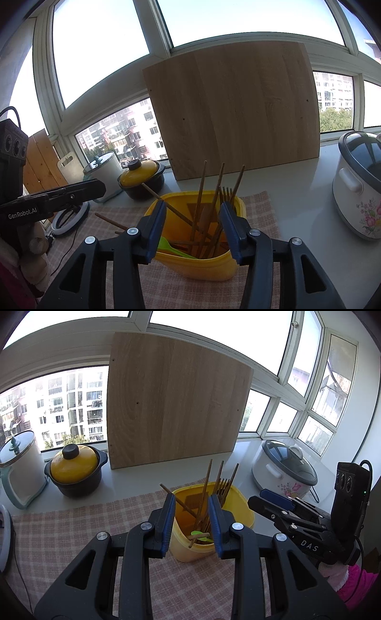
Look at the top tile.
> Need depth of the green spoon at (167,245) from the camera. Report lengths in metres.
0.175 meters
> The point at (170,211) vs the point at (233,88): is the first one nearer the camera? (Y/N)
Y
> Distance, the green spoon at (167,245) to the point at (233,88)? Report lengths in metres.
0.414 meters
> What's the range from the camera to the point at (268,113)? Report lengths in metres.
0.392 meters
